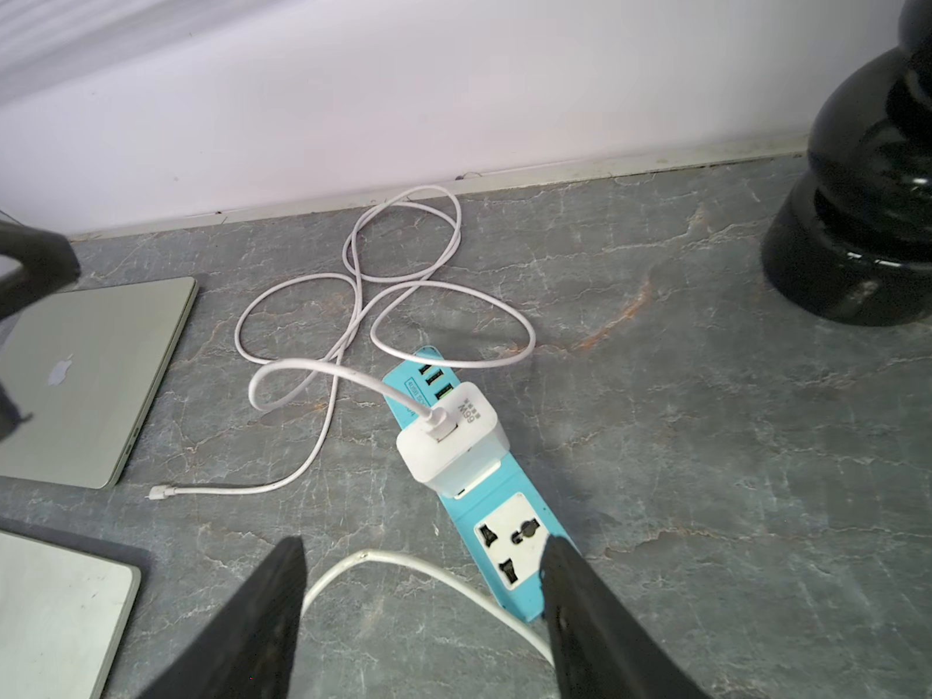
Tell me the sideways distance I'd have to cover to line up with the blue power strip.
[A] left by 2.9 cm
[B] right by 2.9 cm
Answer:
[B]
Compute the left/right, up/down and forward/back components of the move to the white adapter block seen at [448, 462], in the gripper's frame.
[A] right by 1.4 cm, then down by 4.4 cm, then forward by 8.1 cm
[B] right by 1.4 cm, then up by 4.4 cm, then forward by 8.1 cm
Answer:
[A]
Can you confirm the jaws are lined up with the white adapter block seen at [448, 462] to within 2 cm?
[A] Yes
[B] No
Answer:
[B]
